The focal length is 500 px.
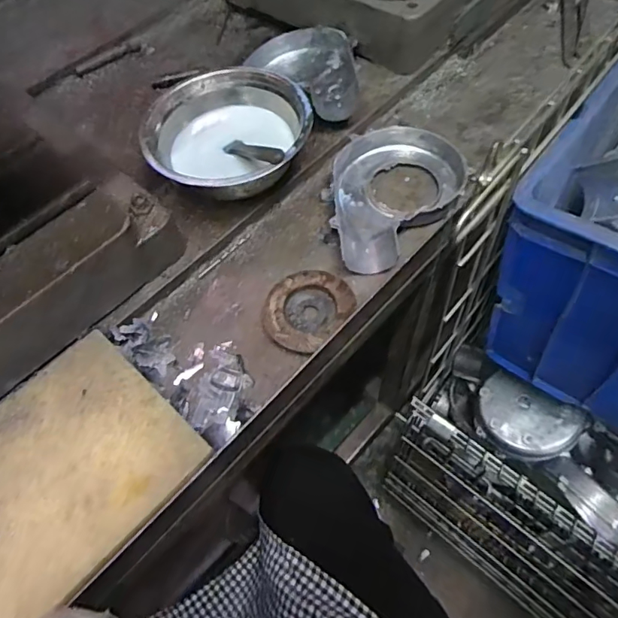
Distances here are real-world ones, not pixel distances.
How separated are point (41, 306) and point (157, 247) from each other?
0.412 ft

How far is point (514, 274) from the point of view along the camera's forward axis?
51.7cm

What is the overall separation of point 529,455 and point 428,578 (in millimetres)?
525

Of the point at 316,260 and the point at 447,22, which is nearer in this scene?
the point at 316,260

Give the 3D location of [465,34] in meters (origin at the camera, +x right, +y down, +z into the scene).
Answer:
(0.228, -0.401, 0.726)

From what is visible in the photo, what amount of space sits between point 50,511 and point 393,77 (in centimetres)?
63.3

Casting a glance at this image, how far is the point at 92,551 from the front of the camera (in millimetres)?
384

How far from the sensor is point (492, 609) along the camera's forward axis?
98.6 cm

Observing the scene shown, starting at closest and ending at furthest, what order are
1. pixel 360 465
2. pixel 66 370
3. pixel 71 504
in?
pixel 71 504, pixel 66 370, pixel 360 465

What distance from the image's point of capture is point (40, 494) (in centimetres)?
40.9

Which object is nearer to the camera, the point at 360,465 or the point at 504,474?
the point at 504,474

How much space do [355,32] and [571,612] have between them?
992 mm

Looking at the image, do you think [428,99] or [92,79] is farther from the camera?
[92,79]

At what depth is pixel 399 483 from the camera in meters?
0.954

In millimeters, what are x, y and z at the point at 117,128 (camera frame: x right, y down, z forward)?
(-272, -256, 708)

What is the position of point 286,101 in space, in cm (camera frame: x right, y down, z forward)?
(-2.6, -23.9, 57.4)

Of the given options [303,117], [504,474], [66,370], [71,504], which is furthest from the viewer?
[504,474]

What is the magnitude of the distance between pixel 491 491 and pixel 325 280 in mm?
414

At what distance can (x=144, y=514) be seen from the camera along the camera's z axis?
1.292 feet

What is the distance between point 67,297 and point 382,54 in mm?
504

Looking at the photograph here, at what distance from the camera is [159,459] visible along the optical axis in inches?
16.36

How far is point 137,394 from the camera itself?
1.466 feet

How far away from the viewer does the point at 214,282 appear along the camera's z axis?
55.6cm
